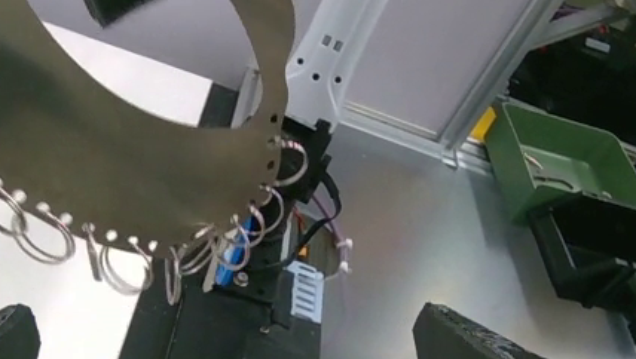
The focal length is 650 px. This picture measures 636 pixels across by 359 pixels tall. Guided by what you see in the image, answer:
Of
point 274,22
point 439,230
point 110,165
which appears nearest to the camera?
point 110,165

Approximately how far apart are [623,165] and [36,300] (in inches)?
32.48

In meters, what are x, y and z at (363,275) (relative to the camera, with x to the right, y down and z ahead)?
(0.045, 0.100, 0.670)

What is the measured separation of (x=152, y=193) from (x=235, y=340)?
33.1 centimetres

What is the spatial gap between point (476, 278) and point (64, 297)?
0.451 metres

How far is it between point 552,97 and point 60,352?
8.412ft

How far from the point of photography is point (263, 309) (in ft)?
1.894

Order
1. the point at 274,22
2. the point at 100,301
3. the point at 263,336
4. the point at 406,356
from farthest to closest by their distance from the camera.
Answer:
1. the point at 406,356
2. the point at 263,336
3. the point at 100,301
4. the point at 274,22

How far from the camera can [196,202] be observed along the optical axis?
25.1 cm

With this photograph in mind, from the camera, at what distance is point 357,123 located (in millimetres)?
899

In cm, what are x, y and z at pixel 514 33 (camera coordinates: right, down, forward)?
(23.9, -17.8, 84.9)

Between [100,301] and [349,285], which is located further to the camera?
[349,285]

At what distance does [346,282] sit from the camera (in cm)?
64.9

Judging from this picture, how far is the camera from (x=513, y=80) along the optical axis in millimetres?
2761

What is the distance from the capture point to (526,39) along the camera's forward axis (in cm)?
85.1

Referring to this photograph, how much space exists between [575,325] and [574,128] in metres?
0.364

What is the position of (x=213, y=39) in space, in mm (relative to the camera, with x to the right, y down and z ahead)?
(-141, -185, 863)

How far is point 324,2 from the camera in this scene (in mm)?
519

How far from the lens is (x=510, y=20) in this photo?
33.45 inches

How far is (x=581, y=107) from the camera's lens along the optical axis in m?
2.586

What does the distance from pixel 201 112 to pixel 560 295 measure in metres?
0.472

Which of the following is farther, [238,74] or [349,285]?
[238,74]

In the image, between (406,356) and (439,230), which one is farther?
(439,230)
